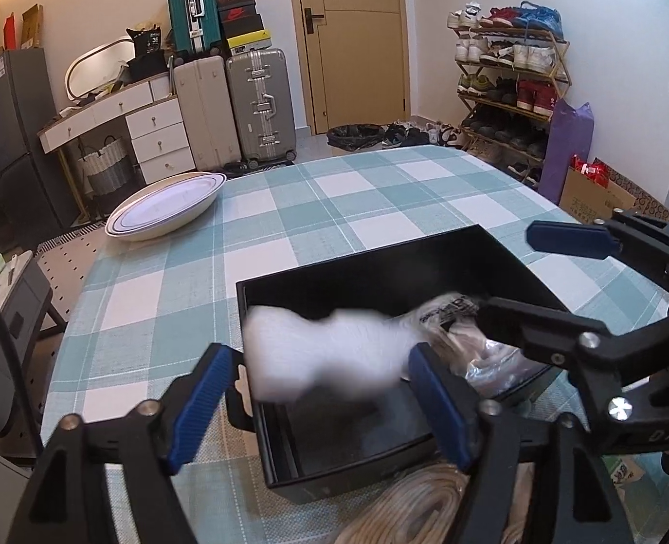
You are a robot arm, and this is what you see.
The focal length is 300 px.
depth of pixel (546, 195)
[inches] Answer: About 44.0 in
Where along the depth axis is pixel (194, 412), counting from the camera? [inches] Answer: About 2.9 in
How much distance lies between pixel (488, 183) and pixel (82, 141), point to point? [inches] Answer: About 94.3 in
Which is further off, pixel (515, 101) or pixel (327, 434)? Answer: Pixel (515, 101)
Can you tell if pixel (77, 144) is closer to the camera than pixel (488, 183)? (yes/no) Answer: No
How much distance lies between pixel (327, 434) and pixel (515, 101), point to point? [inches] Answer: About 64.6 in
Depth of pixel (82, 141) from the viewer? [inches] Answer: About 55.3 in
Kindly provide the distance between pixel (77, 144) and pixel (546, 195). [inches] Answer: About 112.9 in
